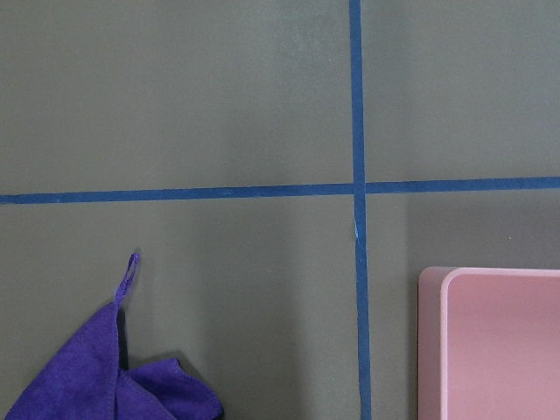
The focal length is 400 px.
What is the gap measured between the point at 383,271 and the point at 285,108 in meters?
0.174

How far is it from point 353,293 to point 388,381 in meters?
0.082

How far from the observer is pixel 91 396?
0.365 m

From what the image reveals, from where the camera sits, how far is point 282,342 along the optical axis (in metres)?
0.368

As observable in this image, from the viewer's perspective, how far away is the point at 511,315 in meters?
0.345

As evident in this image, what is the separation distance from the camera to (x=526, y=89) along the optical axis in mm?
353

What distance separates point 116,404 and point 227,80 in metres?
0.312

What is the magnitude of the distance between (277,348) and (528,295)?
0.222m

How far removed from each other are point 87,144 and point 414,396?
38.3cm

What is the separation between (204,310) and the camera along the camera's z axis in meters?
0.378

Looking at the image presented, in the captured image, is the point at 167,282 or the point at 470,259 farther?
the point at 167,282

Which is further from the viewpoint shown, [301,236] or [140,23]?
[140,23]

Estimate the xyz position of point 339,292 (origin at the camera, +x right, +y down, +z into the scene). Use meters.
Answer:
(0.052, 0.076, 0.364)

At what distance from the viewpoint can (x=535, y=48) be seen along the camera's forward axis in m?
0.354

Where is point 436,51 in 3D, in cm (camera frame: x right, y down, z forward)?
(13.9, -14.1, 36.3)

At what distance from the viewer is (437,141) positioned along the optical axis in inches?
14.17

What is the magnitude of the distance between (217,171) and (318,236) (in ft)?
0.367

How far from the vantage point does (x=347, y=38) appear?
372 mm

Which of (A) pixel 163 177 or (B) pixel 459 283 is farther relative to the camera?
(A) pixel 163 177

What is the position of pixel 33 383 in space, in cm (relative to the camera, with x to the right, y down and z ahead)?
(-22.9, 16.2, 37.3)

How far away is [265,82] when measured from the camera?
0.378 m
